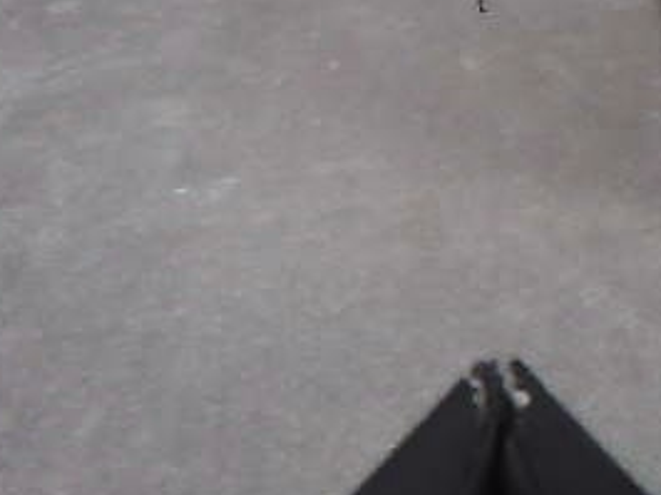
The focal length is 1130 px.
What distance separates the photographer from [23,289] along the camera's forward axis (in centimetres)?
38.5

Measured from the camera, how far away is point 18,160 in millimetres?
459

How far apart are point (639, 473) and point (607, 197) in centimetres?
11.5

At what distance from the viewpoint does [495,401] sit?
0.116 m

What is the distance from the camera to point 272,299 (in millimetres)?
353

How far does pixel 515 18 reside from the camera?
475 mm

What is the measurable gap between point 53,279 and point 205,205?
0.055m

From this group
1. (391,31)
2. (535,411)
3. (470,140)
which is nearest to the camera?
(535,411)

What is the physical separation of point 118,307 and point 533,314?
0.429 ft

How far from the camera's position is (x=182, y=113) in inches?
18.24

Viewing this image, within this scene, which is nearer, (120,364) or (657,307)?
(657,307)

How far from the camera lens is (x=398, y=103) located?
17.17 inches

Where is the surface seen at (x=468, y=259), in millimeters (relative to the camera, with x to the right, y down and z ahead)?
(42, 4, 348)

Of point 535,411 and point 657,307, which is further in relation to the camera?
point 657,307

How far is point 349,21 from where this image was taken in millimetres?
504

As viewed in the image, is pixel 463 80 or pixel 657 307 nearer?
pixel 657 307

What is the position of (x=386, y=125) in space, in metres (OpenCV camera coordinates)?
(0.021, -0.046, 0.424)

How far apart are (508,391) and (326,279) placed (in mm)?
236

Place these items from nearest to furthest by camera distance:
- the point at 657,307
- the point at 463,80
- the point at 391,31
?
the point at 657,307 < the point at 463,80 < the point at 391,31

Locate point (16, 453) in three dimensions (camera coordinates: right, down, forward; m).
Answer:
(-0.083, 0.055, 0.324)

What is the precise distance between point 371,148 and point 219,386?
12.2 centimetres

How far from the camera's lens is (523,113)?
410mm

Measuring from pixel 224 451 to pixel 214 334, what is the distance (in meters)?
0.048
